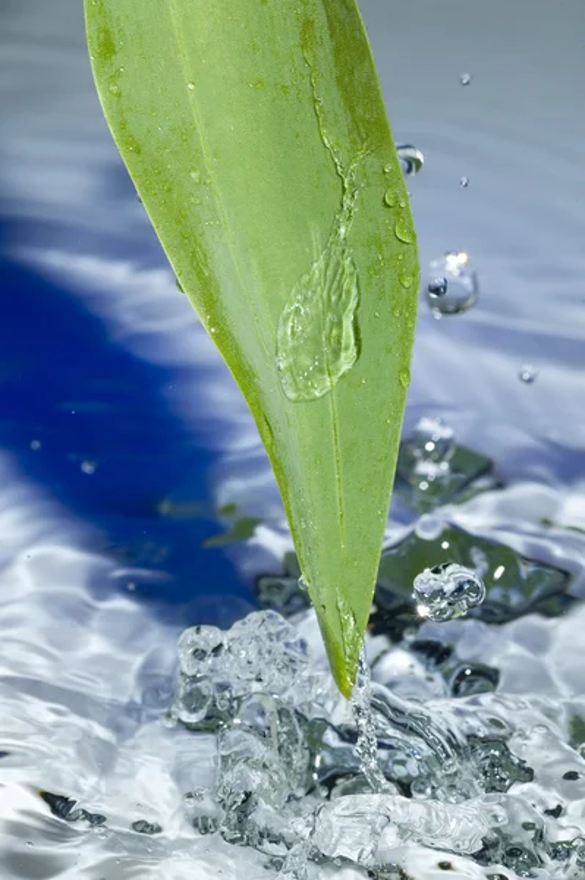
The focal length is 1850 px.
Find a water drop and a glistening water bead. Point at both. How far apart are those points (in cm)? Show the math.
Water drop: pixel (323, 314), depth ≈ 15.6 cm
Glistening water bead: pixel (447, 591), depth ≈ 20.8 cm
Difference across the image ≈ 3.1 cm
Depth difference = 20.8 − 15.6 = 5.2 cm
Straight-line distance = √(difference across the image² + depth difference²) = √(3.1² + 5.2²) = 6.1 cm
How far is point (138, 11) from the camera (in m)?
0.148
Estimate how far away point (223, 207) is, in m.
0.152
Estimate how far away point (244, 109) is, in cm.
15.1
